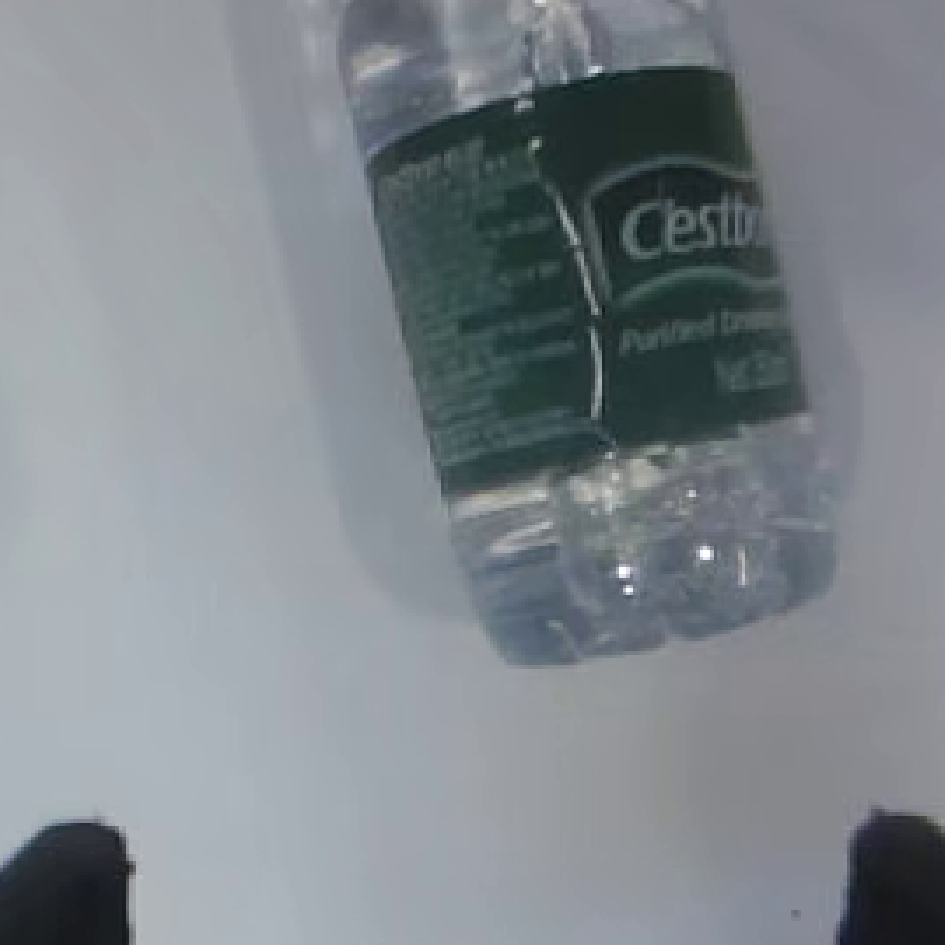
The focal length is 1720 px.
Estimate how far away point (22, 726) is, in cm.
29.7
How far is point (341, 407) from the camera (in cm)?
29.9
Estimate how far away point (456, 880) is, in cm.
29.9
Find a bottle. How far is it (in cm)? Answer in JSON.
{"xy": [635, 467], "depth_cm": 24.4}
